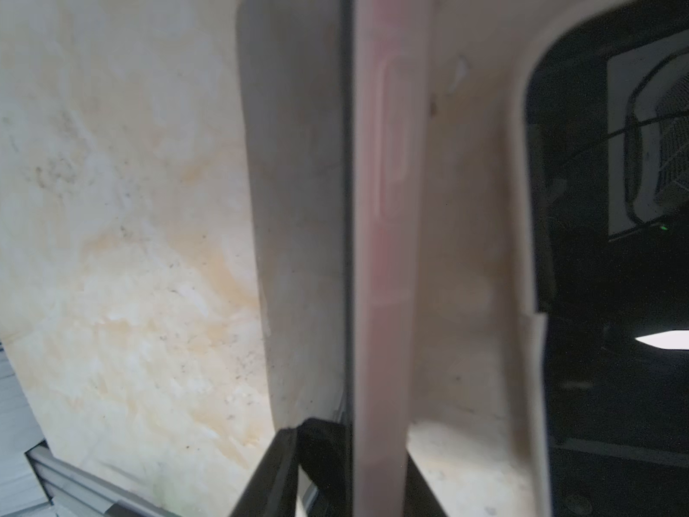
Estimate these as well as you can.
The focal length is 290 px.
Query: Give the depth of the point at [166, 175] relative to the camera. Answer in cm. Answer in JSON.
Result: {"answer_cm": 12.4}
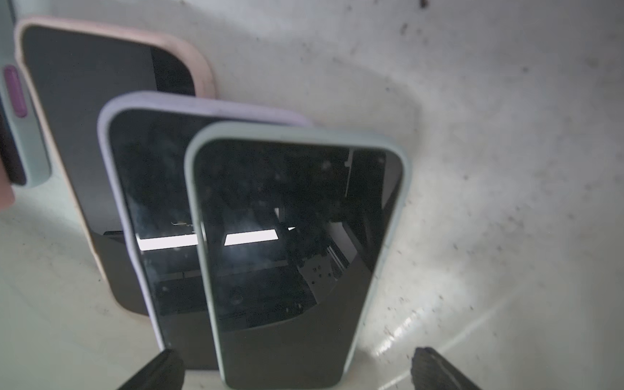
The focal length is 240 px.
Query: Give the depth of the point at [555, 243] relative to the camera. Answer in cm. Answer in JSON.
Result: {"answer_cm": 9.1}
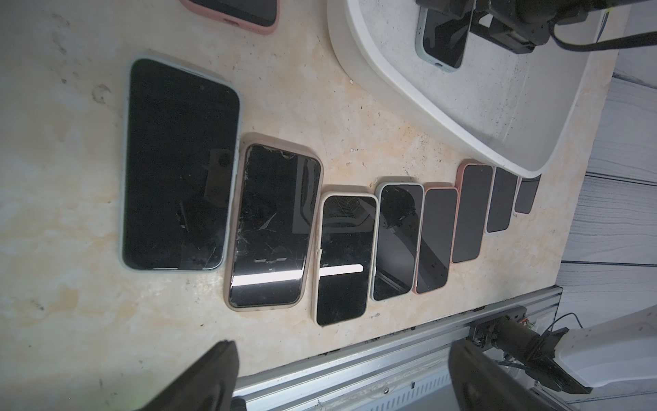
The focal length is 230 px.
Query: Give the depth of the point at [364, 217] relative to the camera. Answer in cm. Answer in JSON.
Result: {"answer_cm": 27.2}
